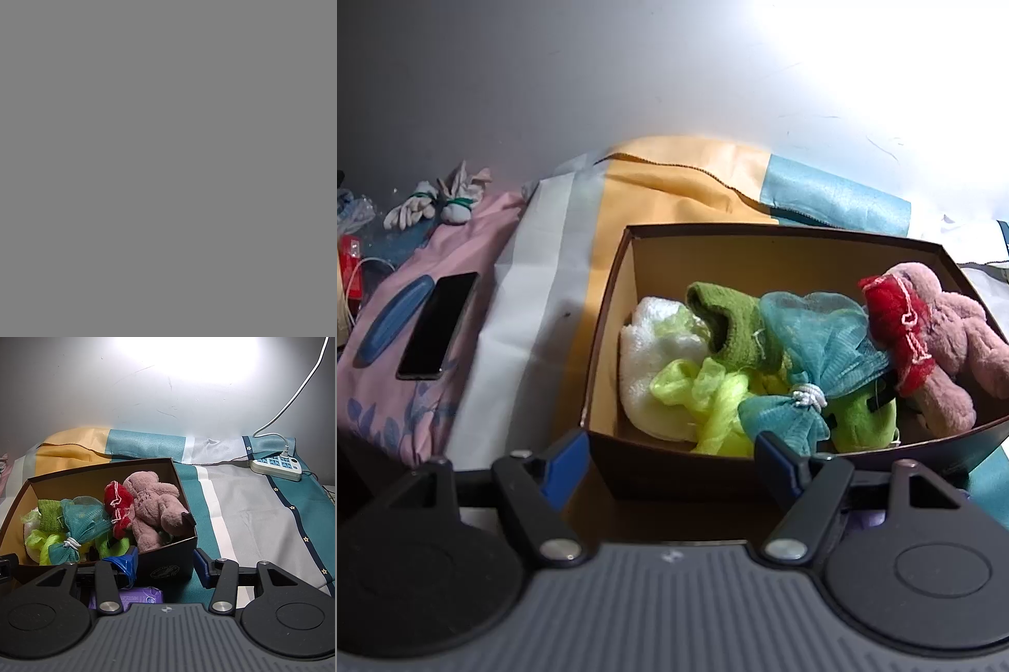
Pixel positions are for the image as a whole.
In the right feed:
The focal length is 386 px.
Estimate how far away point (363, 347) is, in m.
0.382
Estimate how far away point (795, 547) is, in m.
0.060
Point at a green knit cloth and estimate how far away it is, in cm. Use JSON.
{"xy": [730, 321], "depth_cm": 25.1}
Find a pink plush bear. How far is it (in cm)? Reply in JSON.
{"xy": [948, 352], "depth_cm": 24.1}
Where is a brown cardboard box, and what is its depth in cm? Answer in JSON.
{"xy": [767, 243], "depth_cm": 33.8}
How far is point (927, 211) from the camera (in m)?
0.494
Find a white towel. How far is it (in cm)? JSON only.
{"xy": [653, 362], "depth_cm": 28.5}
